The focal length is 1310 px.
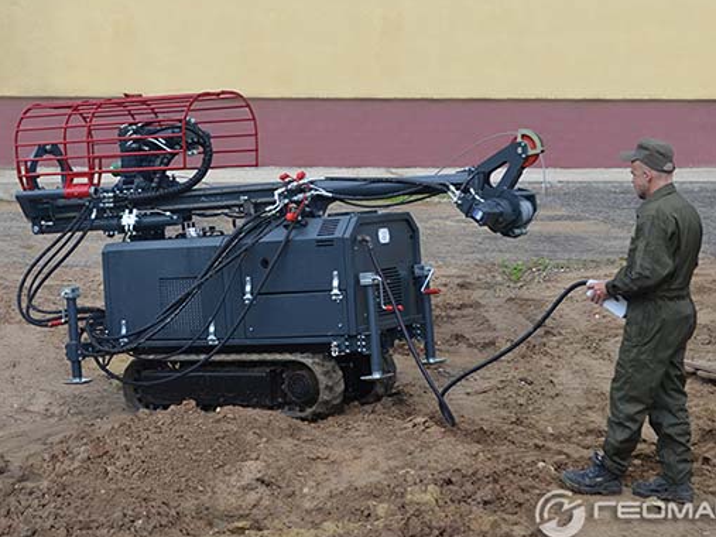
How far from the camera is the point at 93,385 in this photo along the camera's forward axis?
36.7ft

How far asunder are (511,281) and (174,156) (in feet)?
18.6

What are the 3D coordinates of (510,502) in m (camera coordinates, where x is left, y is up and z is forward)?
(-0.84, -1.29, 7.27)

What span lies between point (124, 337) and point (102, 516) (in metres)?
2.52

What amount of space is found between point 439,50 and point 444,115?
111 cm

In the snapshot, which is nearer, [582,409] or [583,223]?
[582,409]

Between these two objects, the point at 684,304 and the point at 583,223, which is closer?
the point at 684,304

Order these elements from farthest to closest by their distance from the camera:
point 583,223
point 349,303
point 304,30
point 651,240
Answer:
point 304,30, point 583,223, point 349,303, point 651,240

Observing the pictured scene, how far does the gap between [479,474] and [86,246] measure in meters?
9.35

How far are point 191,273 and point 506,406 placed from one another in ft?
8.60

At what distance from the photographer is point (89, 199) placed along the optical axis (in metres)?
9.81

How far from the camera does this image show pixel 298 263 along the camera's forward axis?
917 cm

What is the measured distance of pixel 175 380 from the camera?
384 inches

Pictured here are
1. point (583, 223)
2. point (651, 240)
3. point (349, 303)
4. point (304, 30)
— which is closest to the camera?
point (651, 240)

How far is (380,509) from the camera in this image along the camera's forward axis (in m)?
7.16

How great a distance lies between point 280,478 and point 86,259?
799 centimetres

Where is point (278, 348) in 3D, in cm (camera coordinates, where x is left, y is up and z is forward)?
(57, -57, 940)

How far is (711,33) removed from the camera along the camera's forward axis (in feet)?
73.8

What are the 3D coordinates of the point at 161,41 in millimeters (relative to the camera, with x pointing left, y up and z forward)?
(3230, 3730, 21502)

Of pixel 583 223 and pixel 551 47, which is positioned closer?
pixel 583 223

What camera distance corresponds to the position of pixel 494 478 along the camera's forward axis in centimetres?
755

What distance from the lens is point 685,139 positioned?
73.5 ft

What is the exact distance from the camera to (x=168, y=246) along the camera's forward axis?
31.7ft
